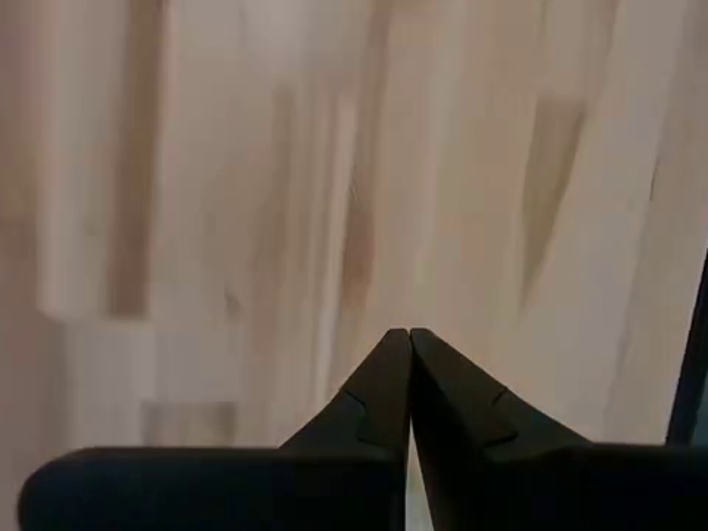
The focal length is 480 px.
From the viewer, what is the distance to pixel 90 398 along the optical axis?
224 millimetres

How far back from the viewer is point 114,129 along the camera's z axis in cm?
20.8

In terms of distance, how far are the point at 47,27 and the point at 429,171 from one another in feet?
0.576

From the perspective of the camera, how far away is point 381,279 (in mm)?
245

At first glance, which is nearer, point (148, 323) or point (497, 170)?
point (148, 323)

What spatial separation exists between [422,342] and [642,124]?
24.2cm

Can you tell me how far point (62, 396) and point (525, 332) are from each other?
0.237 m

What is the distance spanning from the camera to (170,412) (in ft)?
0.763

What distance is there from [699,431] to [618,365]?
101 mm

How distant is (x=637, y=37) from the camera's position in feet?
0.832

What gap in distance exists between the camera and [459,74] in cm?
23.6

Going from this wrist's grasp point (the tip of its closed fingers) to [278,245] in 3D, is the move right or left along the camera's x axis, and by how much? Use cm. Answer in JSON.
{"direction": "left", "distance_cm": 5.0}

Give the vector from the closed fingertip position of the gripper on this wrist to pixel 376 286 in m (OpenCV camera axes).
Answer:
(-0.002, -0.009, 0.136)

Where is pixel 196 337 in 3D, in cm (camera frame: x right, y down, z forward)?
(-7.5, 3.4, 23.0)

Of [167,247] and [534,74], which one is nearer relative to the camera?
[167,247]

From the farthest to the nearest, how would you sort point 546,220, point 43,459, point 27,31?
point 546,220, point 43,459, point 27,31

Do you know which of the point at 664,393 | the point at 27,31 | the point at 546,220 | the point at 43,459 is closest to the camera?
the point at 27,31

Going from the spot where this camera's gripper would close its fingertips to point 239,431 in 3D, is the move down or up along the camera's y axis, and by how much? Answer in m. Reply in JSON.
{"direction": "down", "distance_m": 0.064}

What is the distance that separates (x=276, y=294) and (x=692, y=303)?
0.841ft

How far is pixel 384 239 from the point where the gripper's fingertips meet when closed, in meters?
0.137

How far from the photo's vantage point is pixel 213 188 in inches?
8.68

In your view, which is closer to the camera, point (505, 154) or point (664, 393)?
point (505, 154)

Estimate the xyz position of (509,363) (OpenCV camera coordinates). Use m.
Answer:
(0.089, 0.056, 0.269)

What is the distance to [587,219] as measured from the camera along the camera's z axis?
26.5 centimetres

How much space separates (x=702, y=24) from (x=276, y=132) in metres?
0.246

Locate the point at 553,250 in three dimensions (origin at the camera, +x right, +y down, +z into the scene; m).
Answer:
(0.112, -0.009, 0.264)

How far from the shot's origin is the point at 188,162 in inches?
8.52
